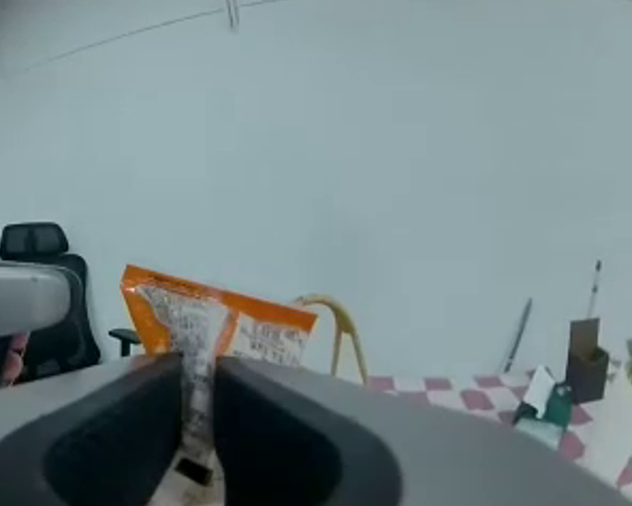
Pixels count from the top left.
Q1. How far away from the viewer does pixel (248, 48) sit (m)? Digits only.
A1. 1.15

Q2. What depth would a depth sensor at the camera report for pixel (107, 18) (m)? Digits only.
A2. 1.10

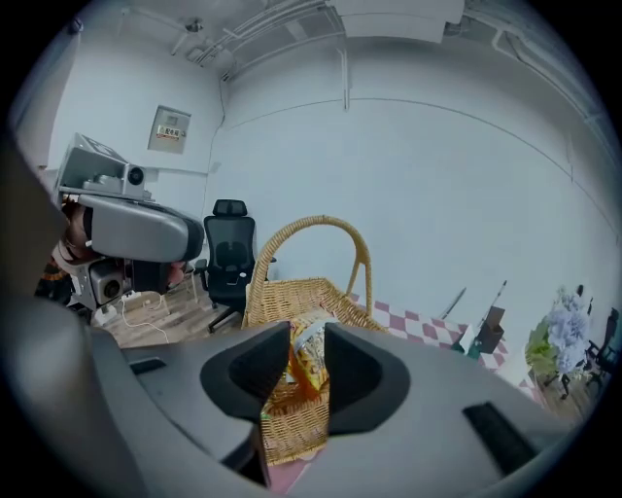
Q3. How far away from the viewer does the wicker basket located at (296, 299) sit (m)? Digits only.
A3. 0.25

Q4. What depth would a depth sensor at the camera report for pixel (313, 296) (m)? Digits only.
A4. 0.26

